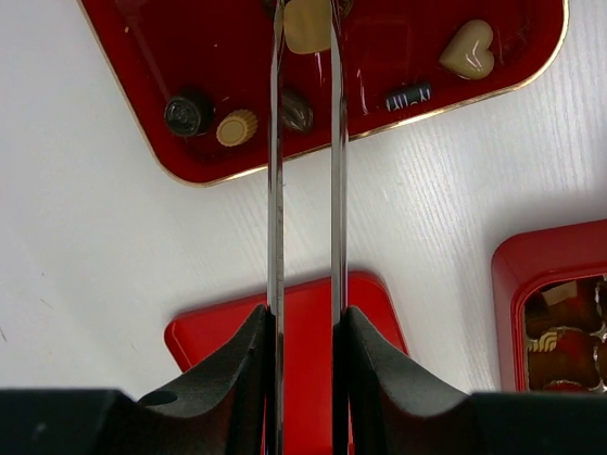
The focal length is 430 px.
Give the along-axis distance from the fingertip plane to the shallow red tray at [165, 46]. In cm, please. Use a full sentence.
Depth-wise, along the approach, the shallow red tray at [165, 46] lies in front of the fingers by 18.0 centimeters.
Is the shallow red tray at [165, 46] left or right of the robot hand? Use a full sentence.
To bring the tool in line with the shallow red tray at [165, 46], nudge it left.
